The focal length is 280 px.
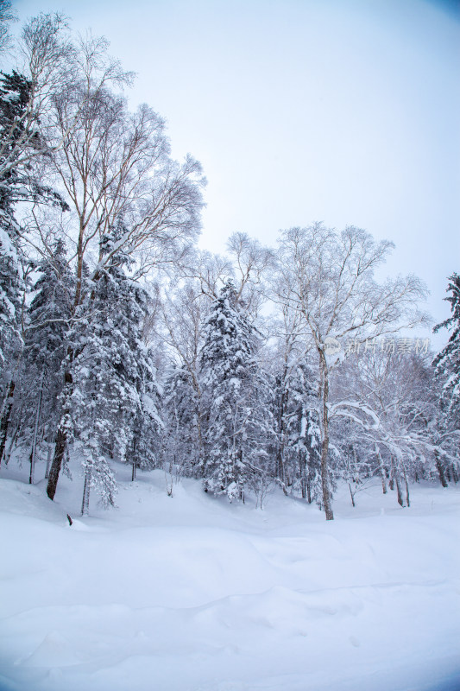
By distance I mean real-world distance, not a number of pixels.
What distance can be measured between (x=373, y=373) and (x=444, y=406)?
21.5 ft

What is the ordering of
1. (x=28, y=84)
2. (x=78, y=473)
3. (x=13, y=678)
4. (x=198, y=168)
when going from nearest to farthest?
1. (x=13, y=678)
2. (x=28, y=84)
3. (x=198, y=168)
4. (x=78, y=473)

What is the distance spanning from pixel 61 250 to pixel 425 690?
1493 cm

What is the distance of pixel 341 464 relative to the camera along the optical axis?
71.3 feet

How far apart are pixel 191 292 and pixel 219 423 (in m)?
7.65

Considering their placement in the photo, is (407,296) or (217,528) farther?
(407,296)

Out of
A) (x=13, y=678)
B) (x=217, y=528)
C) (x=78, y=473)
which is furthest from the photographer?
(x=78, y=473)

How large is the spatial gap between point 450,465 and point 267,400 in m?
17.9

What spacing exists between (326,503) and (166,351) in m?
15.5

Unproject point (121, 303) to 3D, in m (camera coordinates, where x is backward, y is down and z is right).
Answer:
(-10.98, -1.62, -4.21)

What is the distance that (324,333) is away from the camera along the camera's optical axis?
1080 cm

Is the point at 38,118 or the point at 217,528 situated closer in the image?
the point at 217,528

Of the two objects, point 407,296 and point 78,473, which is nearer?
point 407,296

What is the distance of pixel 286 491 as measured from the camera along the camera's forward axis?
16.4m

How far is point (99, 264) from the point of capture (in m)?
9.23

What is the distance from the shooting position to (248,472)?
13711 millimetres

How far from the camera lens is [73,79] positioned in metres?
7.71

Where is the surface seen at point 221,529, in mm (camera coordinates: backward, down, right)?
(-5457, 3530, -166)

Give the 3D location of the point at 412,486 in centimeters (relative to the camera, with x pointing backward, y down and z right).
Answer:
(-2659, 1324, 1716)

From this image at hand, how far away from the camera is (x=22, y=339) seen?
890 cm

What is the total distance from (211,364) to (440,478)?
24623 millimetres

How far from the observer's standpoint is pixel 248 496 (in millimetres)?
15727

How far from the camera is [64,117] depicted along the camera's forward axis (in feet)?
26.6
